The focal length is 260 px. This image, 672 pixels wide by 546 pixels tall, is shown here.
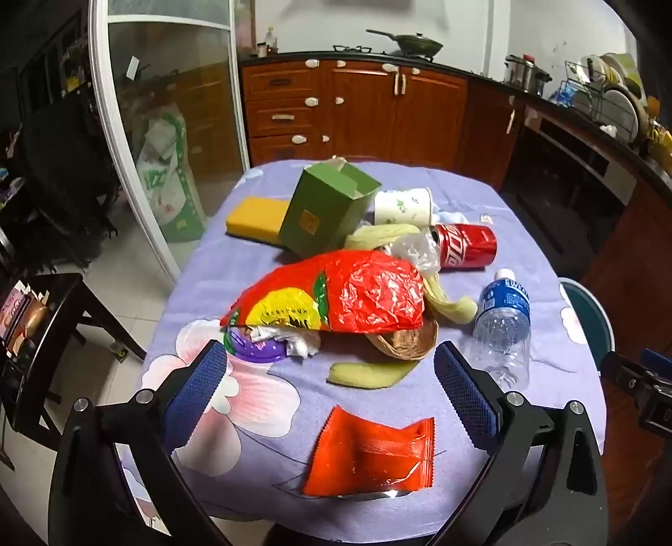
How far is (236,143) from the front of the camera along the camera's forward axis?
128.9 cm

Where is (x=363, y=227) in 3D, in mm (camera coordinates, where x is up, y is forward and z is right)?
(57, 320, 44)

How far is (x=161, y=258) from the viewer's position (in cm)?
64.2

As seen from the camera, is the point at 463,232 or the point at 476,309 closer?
the point at 476,309

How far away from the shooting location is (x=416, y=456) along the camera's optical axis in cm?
15.3

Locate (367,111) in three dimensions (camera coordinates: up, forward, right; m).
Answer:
(0.869, 1.187, 0.209)

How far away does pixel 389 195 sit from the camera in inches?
13.52

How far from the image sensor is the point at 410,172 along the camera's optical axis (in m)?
0.523

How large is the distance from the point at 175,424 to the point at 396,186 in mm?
505

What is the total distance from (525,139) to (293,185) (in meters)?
0.955

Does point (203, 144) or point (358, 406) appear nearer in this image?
point (358, 406)

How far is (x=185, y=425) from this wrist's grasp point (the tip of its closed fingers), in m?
0.082

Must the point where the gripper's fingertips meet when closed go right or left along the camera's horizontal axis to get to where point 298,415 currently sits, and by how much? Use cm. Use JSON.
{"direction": "left", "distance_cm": 2.6}

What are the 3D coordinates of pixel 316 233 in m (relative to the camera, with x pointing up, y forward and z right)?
(0.042, 0.271, -0.012)

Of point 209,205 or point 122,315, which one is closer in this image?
point 122,315

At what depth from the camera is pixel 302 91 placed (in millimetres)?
1100

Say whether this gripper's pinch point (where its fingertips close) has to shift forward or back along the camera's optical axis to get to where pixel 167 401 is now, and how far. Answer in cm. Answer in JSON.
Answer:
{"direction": "back", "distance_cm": 6.8}

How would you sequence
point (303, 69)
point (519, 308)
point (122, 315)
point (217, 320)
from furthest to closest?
1. point (303, 69)
2. point (122, 315)
3. point (217, 320)
4. point (519, 308)

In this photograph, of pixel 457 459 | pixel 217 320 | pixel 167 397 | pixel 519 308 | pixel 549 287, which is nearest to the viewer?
pixel 167 397

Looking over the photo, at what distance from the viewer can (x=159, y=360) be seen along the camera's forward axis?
0.226 metres

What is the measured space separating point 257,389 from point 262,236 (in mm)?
204

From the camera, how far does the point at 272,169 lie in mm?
524

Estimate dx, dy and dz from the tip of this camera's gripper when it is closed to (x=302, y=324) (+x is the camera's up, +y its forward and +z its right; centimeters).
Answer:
(-0.7, 7.7, -2.1)

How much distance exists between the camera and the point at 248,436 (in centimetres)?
18.4

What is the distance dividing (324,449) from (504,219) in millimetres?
498

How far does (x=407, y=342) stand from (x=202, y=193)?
115.7cm

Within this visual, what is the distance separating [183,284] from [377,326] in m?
0.253
